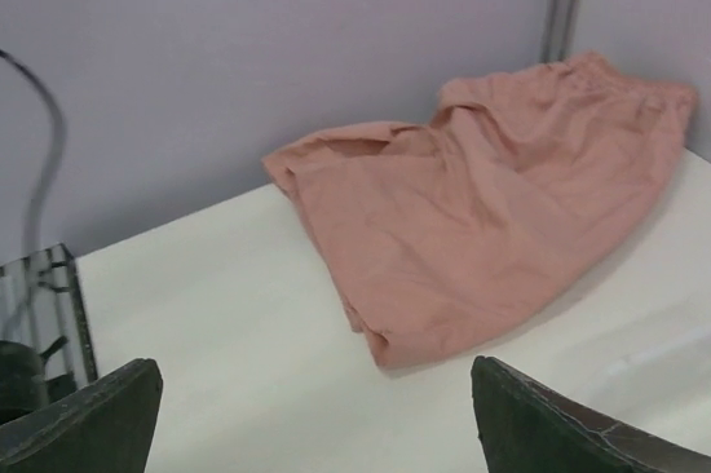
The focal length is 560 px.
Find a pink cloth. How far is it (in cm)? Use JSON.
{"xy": [463, 211], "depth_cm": 60.5}
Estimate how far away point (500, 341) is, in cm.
51.1
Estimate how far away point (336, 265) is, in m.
0.579
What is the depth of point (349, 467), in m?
0.453
